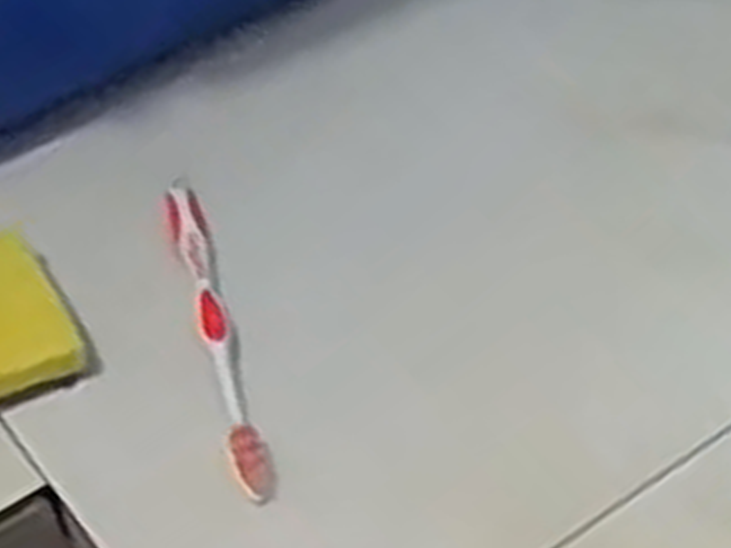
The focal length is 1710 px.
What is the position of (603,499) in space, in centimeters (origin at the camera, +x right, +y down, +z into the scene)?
(9.1, 8.6, 64.6)

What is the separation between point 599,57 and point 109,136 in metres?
0.232

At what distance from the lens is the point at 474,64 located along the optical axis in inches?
32.03

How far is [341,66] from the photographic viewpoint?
81.2cm

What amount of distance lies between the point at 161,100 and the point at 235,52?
0.042m

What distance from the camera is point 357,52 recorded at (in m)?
0.819

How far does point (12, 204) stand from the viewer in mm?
772

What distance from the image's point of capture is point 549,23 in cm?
82.5

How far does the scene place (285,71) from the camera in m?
0.810

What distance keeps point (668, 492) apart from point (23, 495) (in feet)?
0.808

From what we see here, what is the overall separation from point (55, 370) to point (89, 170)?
4.67 inches

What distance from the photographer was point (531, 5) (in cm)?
83.5

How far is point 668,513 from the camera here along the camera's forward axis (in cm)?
64.4

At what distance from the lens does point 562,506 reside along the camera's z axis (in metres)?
0.643

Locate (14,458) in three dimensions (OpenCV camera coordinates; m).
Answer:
(-0.135, 0.072, 0.674)

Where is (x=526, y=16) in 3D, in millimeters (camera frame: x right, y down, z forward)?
(79, -125, 829)
